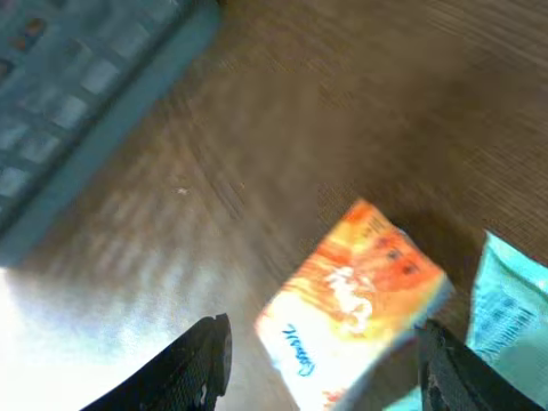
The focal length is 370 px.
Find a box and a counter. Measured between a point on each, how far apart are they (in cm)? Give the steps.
Box: at (354, 292), depth ≈ 14.7 cm
Counter: at (500, 103), depth ≈ 17.6 cm
Difference in the image plane ≈ 11.1 cm
Depth difference = 17.6 − 14.7 = 2.9 cm
Straight-line distance = √(difference in the image plane² + depth difference²) = √(11.1² + 2.9²) = 11.5 cm
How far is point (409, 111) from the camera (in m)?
0.199
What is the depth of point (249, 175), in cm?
23.8
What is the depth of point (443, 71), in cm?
19.8
